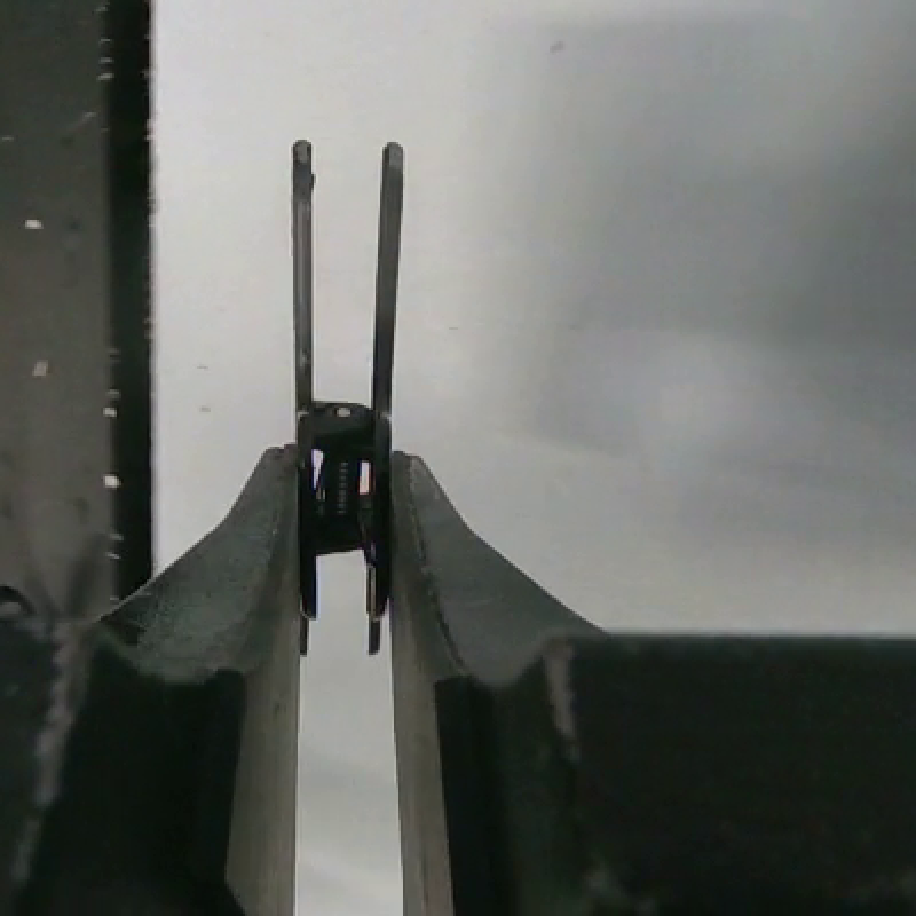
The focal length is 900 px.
Give the distance from the end effector fingertips to the black clip at pixel <344, 445>.
About 0.9 centimeters.
